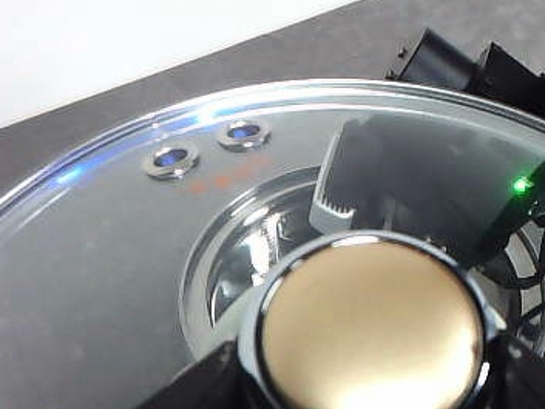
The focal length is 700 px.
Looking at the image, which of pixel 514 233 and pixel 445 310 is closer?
pixel 445 310

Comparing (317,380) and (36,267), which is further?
(36,267)

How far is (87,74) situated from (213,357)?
2.588 ft

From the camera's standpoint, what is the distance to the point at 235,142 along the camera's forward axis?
0.702 feet

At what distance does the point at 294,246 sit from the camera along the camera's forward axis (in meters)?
0.20

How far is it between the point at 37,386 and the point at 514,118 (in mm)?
152

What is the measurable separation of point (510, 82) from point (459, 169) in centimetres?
19.8

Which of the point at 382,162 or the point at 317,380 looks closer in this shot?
the point at 317,380

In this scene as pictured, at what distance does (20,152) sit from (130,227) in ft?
2.21

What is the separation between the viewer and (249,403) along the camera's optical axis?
113mm

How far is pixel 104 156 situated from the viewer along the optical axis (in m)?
0.21

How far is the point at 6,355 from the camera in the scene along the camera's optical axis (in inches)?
7.20

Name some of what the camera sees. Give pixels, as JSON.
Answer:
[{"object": "clear glass lid", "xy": [96, 290]}]

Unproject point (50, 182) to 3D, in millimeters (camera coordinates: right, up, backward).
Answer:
(-60, 6, -203)

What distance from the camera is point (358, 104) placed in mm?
220

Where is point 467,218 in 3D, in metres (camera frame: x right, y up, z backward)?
(0.059, -0.004, -0.209)

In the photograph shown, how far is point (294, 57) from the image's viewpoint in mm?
922

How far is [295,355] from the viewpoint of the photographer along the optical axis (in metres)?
0.11
